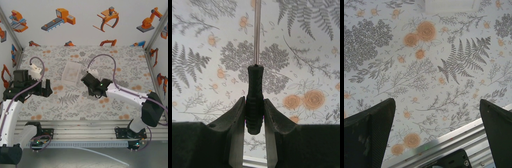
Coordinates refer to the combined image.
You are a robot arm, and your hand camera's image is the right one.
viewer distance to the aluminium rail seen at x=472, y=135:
365 mm.
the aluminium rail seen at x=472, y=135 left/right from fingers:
Right by 96 mm.
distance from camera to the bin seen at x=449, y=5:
280 mm.
